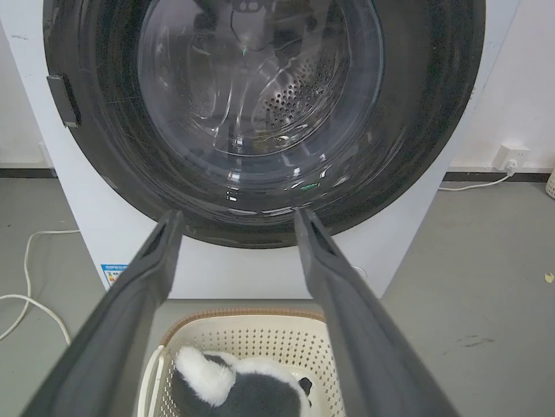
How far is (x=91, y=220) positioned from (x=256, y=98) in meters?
0.34

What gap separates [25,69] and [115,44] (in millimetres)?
123

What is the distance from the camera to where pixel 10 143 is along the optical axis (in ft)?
2.89

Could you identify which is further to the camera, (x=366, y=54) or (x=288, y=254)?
(x=288, y=254)

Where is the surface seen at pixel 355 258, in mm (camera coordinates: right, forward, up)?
(144, 556, -94)

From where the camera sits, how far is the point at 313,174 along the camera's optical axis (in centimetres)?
43.3

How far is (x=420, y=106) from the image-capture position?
1.138 feet

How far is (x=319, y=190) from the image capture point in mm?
418

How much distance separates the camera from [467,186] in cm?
112.5

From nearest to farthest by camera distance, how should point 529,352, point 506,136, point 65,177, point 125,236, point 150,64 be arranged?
point 150,64, point 65,177, point 125,236, point 529,352, point 506,136

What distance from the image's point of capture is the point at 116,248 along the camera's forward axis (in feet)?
1.61

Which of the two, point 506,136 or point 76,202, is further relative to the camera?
point 506,136

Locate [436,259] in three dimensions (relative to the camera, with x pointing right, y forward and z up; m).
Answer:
(0.429, 0.817, -0.140)

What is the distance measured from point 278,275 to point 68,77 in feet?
1.53

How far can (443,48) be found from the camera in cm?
31.1

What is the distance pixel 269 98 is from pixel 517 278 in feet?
2.67

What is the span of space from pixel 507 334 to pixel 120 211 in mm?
831

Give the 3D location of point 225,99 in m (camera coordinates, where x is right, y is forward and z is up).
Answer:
(-0.075, 0.391, 0.155)

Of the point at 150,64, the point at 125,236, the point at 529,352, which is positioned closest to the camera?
the point at 150,64

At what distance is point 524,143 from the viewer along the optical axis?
3.555 feet

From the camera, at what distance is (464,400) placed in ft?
1.76

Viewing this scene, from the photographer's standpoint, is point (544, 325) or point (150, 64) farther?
point (544, 325)

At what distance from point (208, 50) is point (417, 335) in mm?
665
